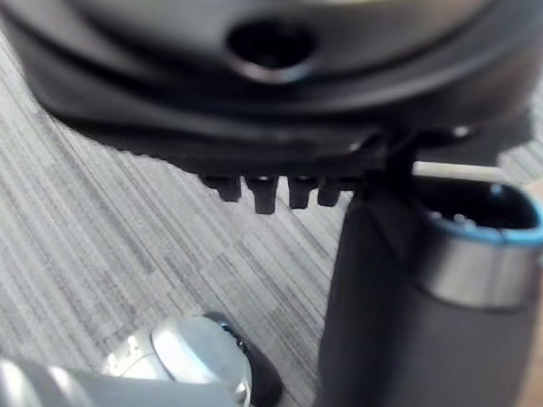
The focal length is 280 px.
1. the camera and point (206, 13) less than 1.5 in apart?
Nope.
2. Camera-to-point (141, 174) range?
About 23.5 in.
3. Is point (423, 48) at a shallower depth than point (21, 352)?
Yep.
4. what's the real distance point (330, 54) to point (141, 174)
About 24.3 in.
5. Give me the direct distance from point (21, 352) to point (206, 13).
About 24.5 in.
